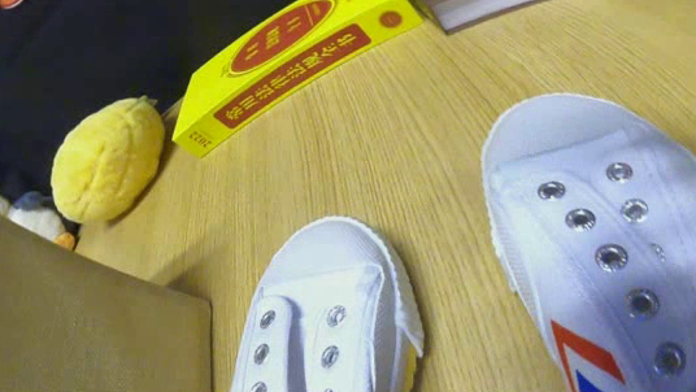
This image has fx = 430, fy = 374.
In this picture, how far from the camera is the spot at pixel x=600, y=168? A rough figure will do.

Approximately 13 cm.

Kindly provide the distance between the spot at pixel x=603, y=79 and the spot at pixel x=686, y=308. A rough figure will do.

Around 17 cm.

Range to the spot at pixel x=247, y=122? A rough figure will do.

41 cm, roughly.

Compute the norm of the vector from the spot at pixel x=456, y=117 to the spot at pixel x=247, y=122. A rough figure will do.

Just about 23 cm.

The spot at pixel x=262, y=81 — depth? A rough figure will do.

I'd estimate 38 cm.

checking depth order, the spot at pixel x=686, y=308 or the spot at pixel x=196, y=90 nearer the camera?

The spot at pixel x=686, y=308 is the nearer one.

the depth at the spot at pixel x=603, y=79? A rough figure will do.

20 cm or so.

